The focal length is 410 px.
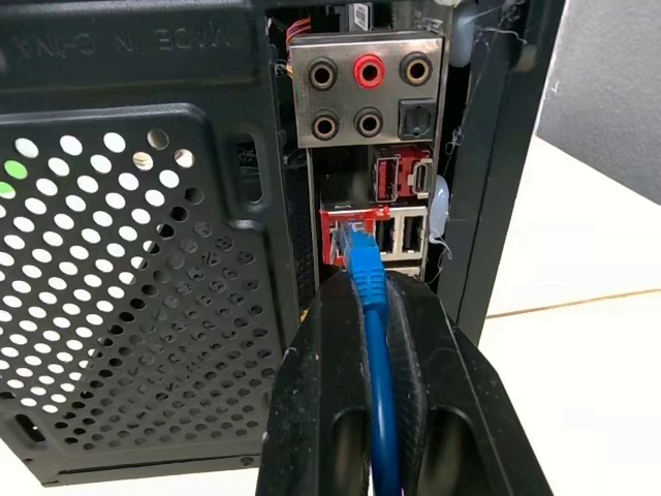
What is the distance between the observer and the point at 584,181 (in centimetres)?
43.6

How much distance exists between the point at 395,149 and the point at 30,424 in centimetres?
18.3

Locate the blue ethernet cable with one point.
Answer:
(371,300)

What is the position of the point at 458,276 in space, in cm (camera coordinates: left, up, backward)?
(-4.6, -1.0, -14.1)

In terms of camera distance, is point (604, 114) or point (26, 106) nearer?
point (26, 106)

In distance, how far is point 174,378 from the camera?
155 mm

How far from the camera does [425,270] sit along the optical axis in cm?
13.8

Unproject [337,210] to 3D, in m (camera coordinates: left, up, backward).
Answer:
(-0.004, 0.011, -0.124)

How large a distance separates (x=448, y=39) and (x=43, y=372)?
0.17 m

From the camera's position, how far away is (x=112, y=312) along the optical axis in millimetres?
134

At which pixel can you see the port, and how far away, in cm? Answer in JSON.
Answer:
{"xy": [338, 238], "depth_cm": 12.8}

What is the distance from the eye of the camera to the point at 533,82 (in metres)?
0.11

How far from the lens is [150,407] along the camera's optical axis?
0.16 m

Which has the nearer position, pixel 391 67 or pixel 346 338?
pixel 346 338

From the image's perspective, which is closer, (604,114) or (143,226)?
(143,226)

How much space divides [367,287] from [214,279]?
60 millimetres

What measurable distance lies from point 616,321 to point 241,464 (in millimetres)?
244

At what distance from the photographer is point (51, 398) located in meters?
0.15

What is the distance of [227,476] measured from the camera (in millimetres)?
189
